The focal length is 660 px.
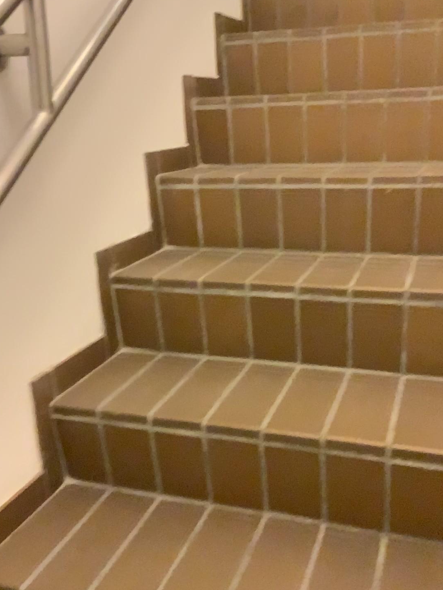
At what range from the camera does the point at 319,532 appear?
1.12 metres

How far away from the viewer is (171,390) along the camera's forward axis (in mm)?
1281

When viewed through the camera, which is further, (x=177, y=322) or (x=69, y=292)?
(x=177, y=322)

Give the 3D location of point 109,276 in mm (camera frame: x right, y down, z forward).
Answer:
(-242, -39, 1437)

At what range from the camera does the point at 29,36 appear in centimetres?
107

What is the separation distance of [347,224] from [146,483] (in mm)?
740

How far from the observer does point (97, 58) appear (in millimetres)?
1379

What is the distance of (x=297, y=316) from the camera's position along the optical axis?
1.37 meters

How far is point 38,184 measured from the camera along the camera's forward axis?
1.21m

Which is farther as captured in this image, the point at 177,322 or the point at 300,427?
the point at 177,322

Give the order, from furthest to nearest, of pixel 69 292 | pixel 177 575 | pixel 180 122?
pixel 180 122 > pixel 69 292 > pixel 177 575

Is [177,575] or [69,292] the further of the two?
[69,292]

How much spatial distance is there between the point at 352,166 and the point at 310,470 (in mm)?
789

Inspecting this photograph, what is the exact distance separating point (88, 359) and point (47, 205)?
34cm

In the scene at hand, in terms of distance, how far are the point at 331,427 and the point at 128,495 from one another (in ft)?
1.39

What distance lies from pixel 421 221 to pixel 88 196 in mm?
738

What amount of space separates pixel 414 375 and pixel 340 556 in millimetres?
404

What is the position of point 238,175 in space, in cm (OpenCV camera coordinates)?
(4, -30, 164)

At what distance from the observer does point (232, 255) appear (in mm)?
1552

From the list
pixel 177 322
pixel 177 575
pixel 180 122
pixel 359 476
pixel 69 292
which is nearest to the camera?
pixel 177 575

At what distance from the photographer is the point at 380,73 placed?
1.91 m

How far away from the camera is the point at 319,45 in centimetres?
202

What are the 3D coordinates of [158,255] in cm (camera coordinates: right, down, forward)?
(-15, -9, 158)
